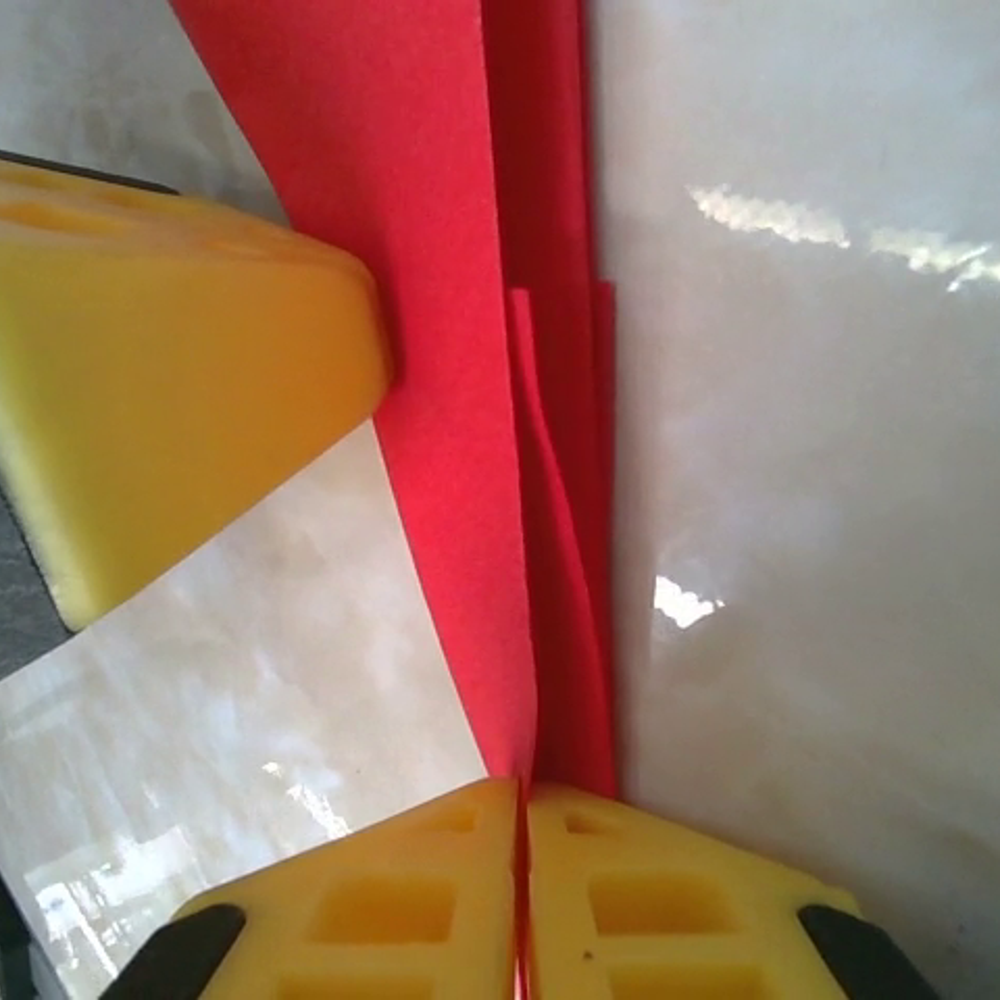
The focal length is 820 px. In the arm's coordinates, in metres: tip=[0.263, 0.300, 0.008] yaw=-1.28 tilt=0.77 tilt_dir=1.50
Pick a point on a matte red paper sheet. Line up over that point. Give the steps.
Matte red paper sheet: at (413, 130)
Going straight down, the gripper lands at: (532, 816)
Gap right in the picture ≈ -0.005 m
Gap up in the picture ≈ 0.071 m
Picture right, in the arm's axes = (cos(yaw), sin(yaw)) = (cos(-1.28), sin(-1.28)) = (0.287, -0.958)
Picture up, in the arm's axes = (-sin(yaw), cos(yaw)) = (0.958, 0.287)
Move = gap right * picture right + gap up * picture up = -0.005 * (0.287, -0.958) + 0.071 * (0.958, 0.287) = (0.067, 0.025) m
Target = tip + move = (0.263, 0.300) + (0.067, 0.025) = (0.330, 0.325) m
Distance to move = sqrt(0.067^2 + 0.025^2) = 0.072 m
Lined up before the move (within 0.02 m)? 0.072 >= 0.02, so no
